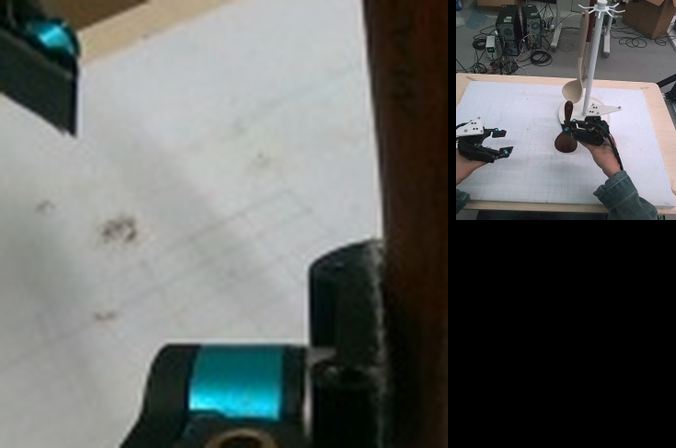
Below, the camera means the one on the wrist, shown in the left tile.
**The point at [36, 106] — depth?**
~27.8 cm.

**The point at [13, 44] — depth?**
~27.0 cm.

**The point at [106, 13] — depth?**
~189.8 cm.

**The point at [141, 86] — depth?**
~49.5 cm.

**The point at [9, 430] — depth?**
~31.4 cm.

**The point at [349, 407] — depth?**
~7.3 cm.

